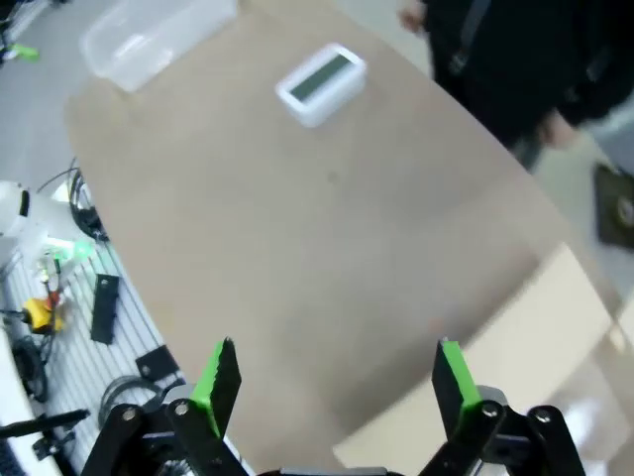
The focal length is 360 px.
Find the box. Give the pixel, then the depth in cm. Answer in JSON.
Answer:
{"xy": [536, 337], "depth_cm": 32.9}

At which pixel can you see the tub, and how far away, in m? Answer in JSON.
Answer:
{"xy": [158, 39], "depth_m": 0.542}

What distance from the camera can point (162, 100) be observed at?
61.0 cm

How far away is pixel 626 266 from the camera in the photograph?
1203 mm

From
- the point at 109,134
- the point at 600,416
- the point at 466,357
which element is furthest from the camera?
the point at 109,134

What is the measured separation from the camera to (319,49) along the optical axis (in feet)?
1.897

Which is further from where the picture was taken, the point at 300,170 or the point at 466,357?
the point at 300,170

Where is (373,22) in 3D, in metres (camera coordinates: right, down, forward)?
(0.292, -1.158, 1.596)

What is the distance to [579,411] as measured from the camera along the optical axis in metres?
0.394

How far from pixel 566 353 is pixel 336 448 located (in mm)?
273

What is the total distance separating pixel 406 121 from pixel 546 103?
0.268m

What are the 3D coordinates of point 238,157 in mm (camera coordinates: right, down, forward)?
(-126, -143, 555)

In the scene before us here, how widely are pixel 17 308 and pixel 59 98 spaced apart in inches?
77.28

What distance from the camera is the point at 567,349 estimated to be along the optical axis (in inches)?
12.75

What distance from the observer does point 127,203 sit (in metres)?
0.573

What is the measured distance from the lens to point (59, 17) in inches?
87.41

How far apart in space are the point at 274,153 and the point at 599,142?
173.1 centimetres

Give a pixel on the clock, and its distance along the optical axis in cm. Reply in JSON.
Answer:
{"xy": [321, 85], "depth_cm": 50.9}

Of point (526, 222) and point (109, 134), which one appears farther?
point (109, 134)

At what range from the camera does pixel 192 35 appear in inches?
23.54
